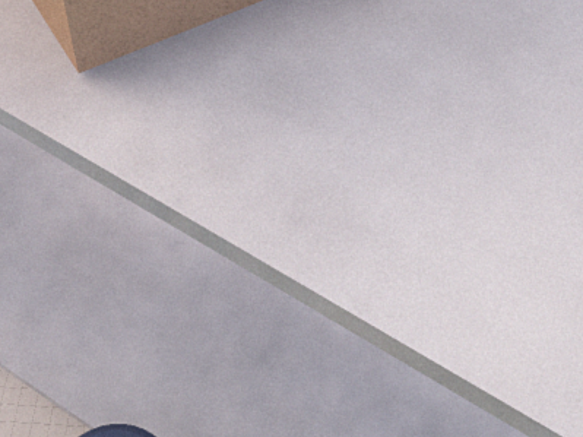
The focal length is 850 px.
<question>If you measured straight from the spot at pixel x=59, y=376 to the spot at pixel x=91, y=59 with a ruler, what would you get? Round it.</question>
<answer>30 cm</answer>
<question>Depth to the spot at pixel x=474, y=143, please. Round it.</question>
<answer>24 cm</answer>
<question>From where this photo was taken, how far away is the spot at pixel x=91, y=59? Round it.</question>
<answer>24 cm</answer>
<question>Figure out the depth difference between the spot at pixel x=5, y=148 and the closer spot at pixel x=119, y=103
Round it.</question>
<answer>34 cm</answer>
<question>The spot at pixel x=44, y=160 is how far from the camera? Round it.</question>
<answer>58 cm</answer>
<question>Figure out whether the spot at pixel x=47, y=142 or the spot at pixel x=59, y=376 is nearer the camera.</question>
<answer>The spot at pixel x=47, y=142</answer>
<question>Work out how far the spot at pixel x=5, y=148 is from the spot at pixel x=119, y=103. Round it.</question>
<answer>38 cm</answer>
